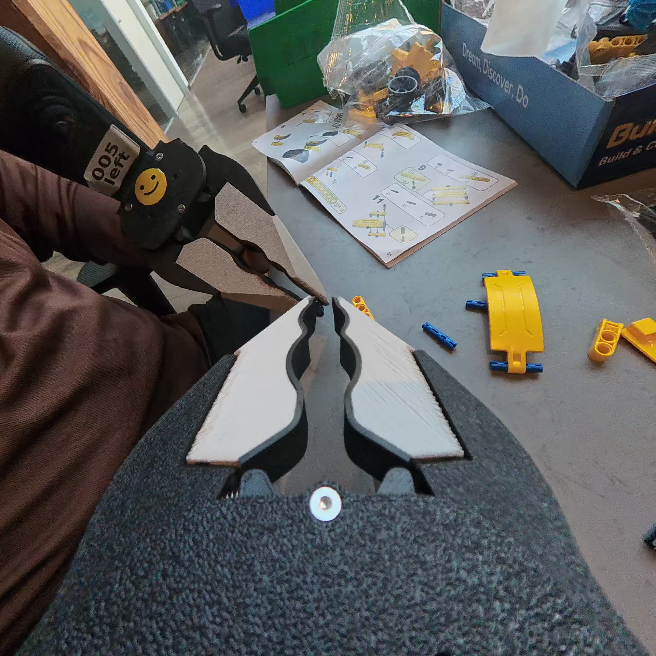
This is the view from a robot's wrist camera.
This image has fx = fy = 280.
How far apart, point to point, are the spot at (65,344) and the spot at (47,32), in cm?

~74.4 cm

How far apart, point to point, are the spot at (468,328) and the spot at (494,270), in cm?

~5.0 cm

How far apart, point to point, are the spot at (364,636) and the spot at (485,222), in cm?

~24.4 cm

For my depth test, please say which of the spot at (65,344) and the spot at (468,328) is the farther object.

the spot at (65,344)

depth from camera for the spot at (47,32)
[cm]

~53.4 cm

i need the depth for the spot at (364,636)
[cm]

~3.8 cm

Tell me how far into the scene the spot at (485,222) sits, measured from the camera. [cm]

~21.3 cm

